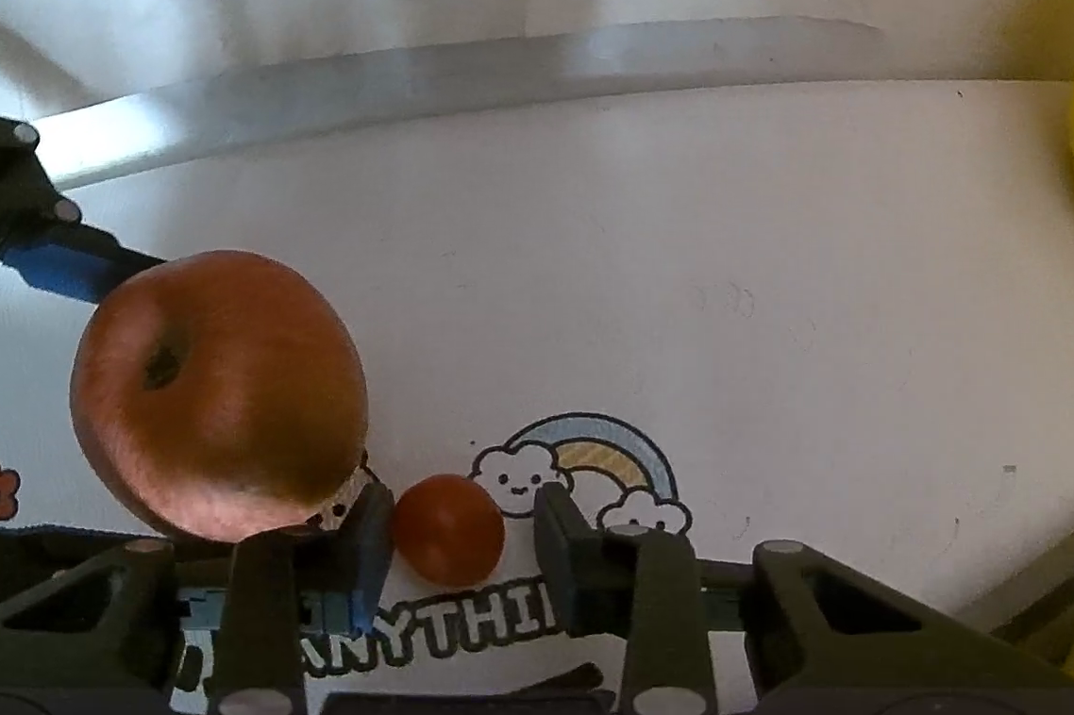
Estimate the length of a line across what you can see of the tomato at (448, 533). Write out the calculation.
Real size ≈ 2.7 cm
Edge pixels: (448, 474), (448, 590)
Size in the image = 590 − 474 = 116 px
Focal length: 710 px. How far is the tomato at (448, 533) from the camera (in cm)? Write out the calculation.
Depth = focal length × real size ÷ size in the image = 710 × 2.7 ÷ 116 = 16.5 cm
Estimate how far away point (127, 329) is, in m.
0.135
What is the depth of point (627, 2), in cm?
21.7
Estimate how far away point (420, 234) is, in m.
0.213
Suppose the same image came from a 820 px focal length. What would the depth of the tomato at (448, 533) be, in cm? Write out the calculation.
Depth = focal length × real size ÷ size in the image = 820 × 2.7 ÷ 116 = 19.1 cm
